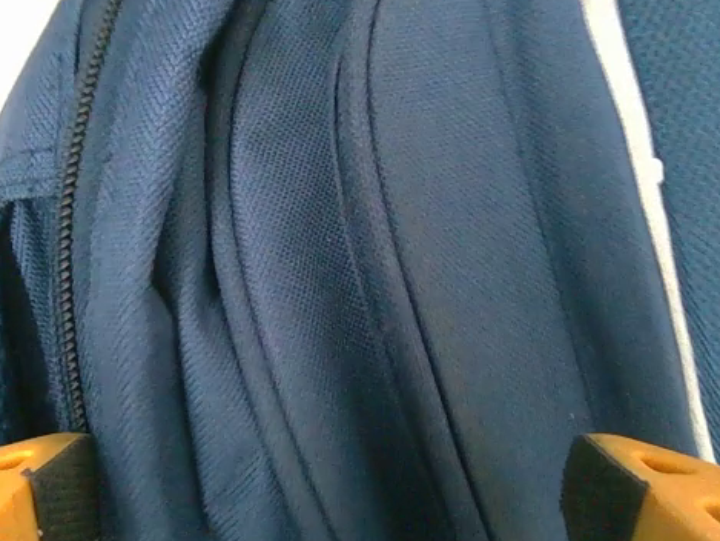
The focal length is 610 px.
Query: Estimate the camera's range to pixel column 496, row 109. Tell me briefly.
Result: Depth: 11 cm.
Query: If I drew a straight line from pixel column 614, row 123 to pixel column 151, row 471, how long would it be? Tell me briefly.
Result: Somewhere around 10 cm.
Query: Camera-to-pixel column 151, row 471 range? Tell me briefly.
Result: Roughly 9 cm.
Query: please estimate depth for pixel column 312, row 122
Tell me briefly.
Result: 11 cm.
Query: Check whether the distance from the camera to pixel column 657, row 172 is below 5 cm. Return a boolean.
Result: False
